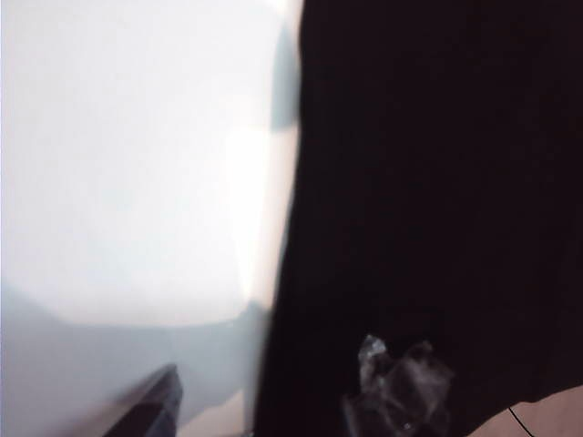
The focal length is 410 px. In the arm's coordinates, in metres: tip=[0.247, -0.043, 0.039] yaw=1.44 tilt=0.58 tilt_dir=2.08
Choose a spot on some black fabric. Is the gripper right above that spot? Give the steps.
Black fabric: pixel (435, 223)
Spot straight below the gripper: (231, 347)
Offset right in the image ≈ 0.071 m
Offset up in the image ≈ 0.030 m
Image right, in the arm's axes = (cos(yaw), sin(yaw)) = (cos(1.44), sin(1.44)) = (0.130, 0.991)
Image up, in the arm's axes = (-sin(yaw), cos(yaw)) = (-0.991, 0.130)
Move = offset right × image right + offset up × image up = 0.071 × (0.130, 0.991) + 0.030 × (-0.991, 0.130) = (-0.020, 0.074) m
Goal = tip + move = (0.247, -0.043) + (-0.020, 0.074) = (0.227, 0.031) m
Length of the move = √((-0.020)² + 0.074²) = 0.077 m
Lined up (within 0.02 m)? 0.077 ≥ 0.02, so no
